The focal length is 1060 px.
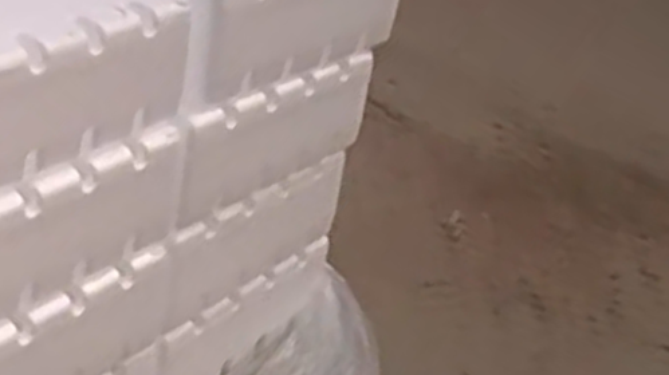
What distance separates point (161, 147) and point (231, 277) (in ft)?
0.958

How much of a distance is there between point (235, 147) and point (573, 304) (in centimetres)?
76.2

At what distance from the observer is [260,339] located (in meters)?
1.590

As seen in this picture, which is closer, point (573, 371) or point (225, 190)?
point (225, 190)

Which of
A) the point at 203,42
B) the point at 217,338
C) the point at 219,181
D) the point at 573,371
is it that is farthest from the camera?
the point at 573,371

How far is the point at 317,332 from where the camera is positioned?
1.637 metres

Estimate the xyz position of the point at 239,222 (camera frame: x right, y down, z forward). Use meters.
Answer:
(-0.126, 0.047, 1.411)

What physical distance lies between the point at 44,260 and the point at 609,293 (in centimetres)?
106.9

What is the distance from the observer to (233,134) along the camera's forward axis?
1.300 meters

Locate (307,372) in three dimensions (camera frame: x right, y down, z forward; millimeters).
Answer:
(-41, 266, 1572)

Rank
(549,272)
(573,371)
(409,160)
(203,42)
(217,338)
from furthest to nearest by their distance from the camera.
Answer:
(409,160) > (549,272) > (573,371) > (217,338) > (203,42)

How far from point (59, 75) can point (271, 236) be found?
51.2 cm

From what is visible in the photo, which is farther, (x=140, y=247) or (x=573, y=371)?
(x=573, y=371)

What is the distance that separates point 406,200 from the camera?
1997 millimetres

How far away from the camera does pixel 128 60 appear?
1.116 metres

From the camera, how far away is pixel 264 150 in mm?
1372

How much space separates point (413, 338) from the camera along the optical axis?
1.664 metres

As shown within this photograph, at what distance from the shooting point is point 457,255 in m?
1.880

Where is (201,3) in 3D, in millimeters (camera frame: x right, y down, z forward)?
(-148, -207, 1177)

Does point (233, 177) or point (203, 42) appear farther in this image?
point (233, 177)

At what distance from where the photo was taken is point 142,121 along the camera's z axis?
3.892 ft

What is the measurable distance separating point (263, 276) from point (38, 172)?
49.2 centimetres

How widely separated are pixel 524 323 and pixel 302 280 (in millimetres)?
375
